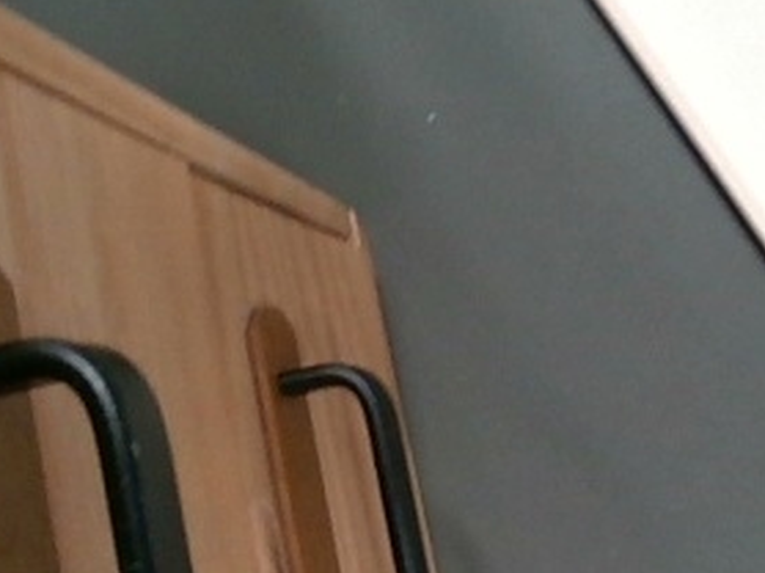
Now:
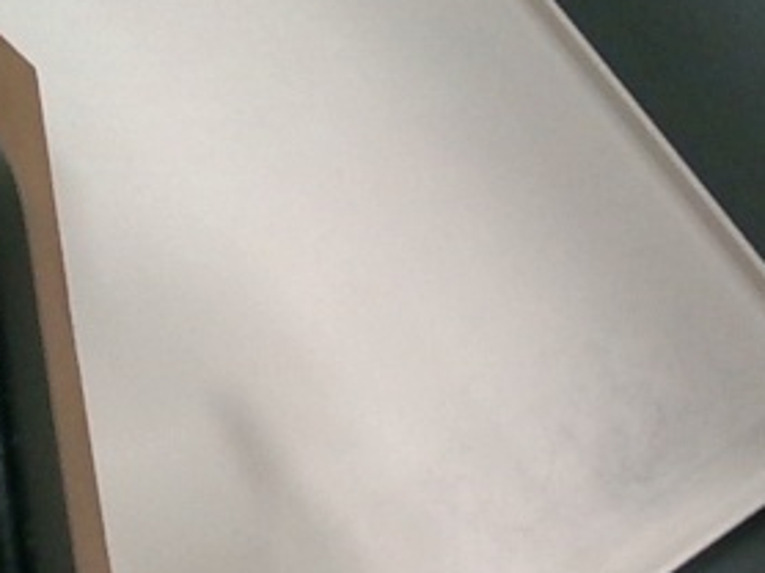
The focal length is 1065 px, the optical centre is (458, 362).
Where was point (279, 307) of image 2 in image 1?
out of view
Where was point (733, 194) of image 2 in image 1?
out of view
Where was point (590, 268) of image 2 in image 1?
out of view
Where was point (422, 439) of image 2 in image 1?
out of view
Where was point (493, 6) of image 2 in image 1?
out of view
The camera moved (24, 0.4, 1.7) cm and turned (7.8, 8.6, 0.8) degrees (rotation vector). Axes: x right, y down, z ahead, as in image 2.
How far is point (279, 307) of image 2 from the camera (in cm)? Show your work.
In image 1: out of view, so can't triangulate
Depth by eye ≈ 39.4 cm
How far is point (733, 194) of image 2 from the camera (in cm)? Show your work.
In image 1: out of view, so can't triangulate
Depth by eye ≈ 38.4 cm
